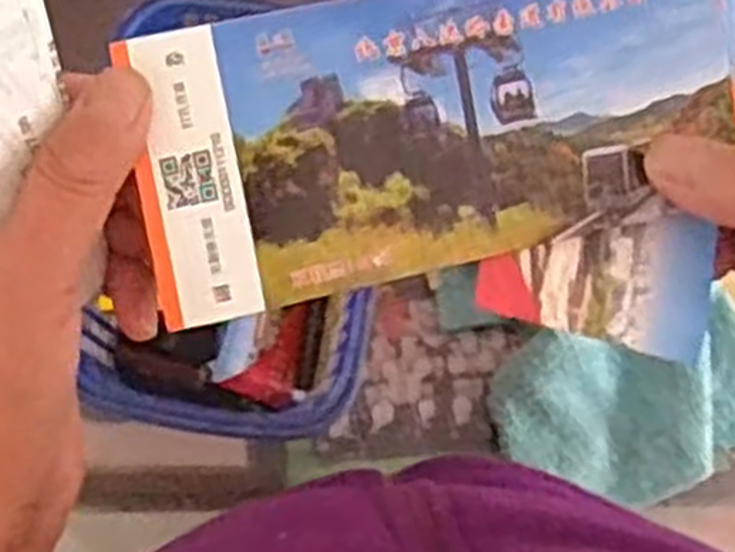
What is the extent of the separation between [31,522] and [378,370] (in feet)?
1.286

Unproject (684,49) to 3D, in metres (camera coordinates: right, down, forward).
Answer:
(0.089, -0.065, 0.323)

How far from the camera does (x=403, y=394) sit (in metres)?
0.657

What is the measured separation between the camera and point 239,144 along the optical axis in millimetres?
294

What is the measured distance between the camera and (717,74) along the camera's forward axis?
32.5 cm

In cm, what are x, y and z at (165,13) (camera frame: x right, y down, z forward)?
(-10.8, -14.0, 58.5)

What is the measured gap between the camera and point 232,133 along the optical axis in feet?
0.961

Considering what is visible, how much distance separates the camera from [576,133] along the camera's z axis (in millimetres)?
321

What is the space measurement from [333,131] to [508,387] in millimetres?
370

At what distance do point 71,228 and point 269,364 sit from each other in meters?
0.347

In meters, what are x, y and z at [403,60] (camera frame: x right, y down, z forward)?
(0.009, -0.058, 0.302)

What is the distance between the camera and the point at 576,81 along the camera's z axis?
1.044 ft

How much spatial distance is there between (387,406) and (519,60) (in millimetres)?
370

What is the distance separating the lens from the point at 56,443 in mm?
276

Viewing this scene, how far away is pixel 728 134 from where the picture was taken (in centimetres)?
32.8

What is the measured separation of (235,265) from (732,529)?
1.559 ft

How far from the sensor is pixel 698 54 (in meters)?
0.324
